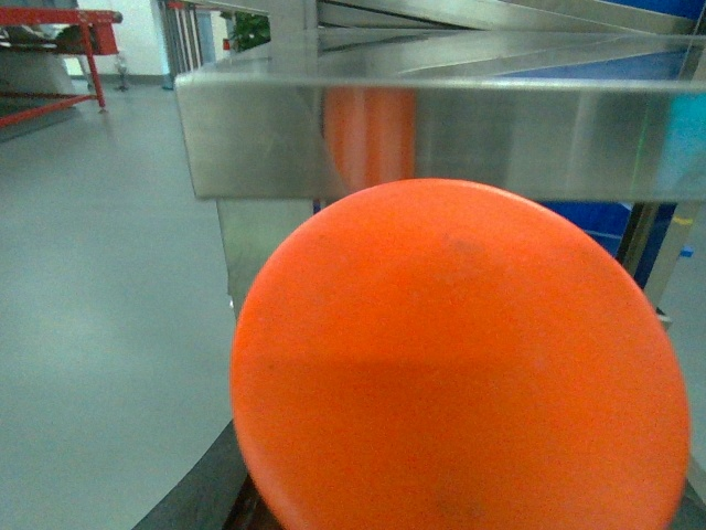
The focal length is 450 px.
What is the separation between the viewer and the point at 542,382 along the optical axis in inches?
2.46

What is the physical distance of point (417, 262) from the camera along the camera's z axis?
68 millimetres

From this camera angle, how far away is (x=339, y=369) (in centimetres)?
6.5

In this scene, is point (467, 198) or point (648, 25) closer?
point (467, 198)

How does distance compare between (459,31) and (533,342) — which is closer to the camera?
(533,342)

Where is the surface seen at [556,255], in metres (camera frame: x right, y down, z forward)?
(0.030, -0.003, 0.067)

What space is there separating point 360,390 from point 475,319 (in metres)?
0.02

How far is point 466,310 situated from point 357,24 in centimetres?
68.5

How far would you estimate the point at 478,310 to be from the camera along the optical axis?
65 mm

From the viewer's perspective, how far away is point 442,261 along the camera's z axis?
67mm

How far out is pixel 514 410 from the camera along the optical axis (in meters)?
0.06

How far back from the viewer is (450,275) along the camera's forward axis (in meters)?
0.07

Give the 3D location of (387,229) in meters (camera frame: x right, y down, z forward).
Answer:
(0.004, -0.007, 0.071)

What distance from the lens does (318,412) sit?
0.209 ft

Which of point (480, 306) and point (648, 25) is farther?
point (648, 25)

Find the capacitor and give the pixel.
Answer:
(458, 366)

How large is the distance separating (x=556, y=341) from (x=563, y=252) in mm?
14
